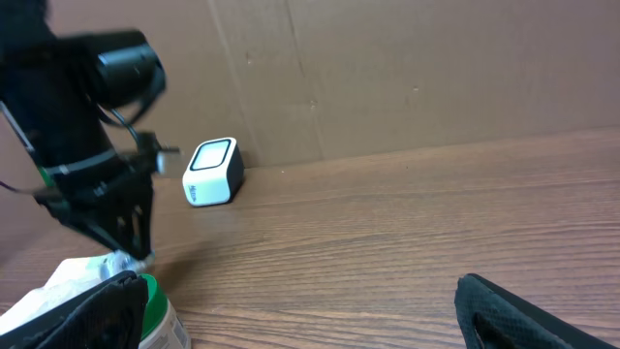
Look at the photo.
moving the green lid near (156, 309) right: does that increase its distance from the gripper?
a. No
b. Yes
a. No
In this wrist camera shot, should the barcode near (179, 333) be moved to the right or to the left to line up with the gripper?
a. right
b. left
a. right
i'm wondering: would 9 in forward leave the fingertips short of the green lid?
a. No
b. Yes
a. No
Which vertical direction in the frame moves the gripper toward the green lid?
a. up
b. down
b. down
